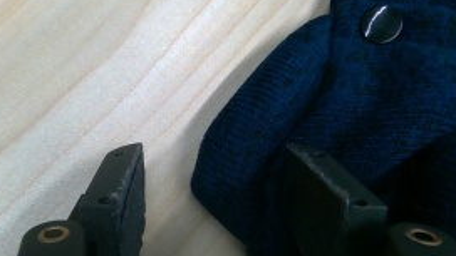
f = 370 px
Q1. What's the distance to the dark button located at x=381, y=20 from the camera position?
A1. 101 mm or so.

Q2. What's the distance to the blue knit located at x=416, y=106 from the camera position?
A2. 101 mm or so.

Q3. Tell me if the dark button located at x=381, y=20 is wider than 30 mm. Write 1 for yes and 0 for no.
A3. 0

